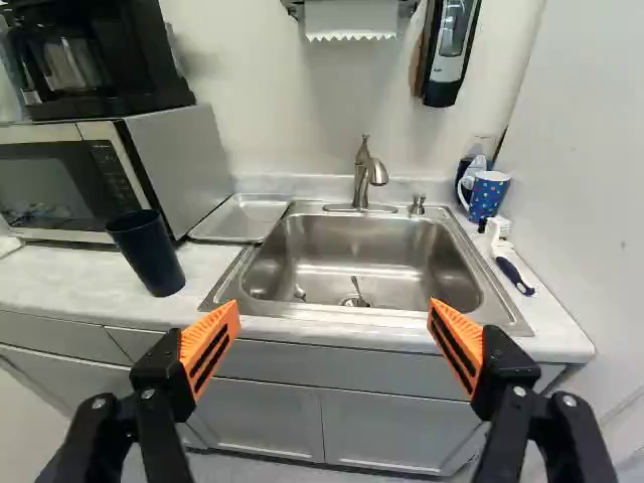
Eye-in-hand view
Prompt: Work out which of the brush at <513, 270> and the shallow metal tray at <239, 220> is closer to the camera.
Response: the brush

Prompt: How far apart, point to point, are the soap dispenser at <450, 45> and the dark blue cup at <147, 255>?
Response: about 78.4 centimeters

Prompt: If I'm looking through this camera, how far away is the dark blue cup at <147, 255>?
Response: about 41.7 centimeters

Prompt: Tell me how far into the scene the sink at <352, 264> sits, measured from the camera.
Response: about 81.9 centimeters

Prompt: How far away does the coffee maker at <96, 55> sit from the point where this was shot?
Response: about 48.2 centimeters

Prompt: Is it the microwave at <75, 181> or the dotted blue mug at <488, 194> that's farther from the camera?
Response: the dotted blue mug

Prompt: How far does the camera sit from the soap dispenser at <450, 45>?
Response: about 53.8 centimeters

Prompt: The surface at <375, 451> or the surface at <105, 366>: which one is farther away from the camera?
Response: the surface at <375, 451>

